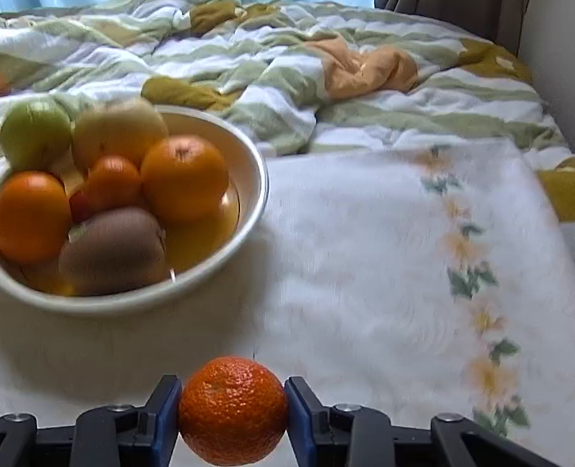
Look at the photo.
How far is the spot at <101, 319> from where the picture was taken?
Options: 25.0 centimetres | 15.1 centimetres
-> 25.0 centimetres
How long would a straight line from the spot at <516, 258> to the spot at <371, 129> be?
Options: 49.1 centimetres | 23.5 centimetres
-> 49.1 centimetres
how far between the spot at <374, 266> and the spot at <29, 205>
Options: 21.4 centimetres | 10.2 centimetres
-> 21.4 centimetres
Find the depth of the spot at <389, 437>.
Options: 2.0 centimetres | 8.3 centimetres | 1.0 centimetres | 4.0 centimetres
-> 8.3 centimetres
Work out how far the spot at <82, 437> is from the spot at <389, 437>.
Options: 12.1 centimetres | 5.9 centimetres
-> 5.9 centimetres
Compare the spot at <82, 437> with the spot at <29, 205>: which one is closer to the camera?
Options: the spot at <29, 205> | the spot at <82, 437>
-> the spot at <82, 437>
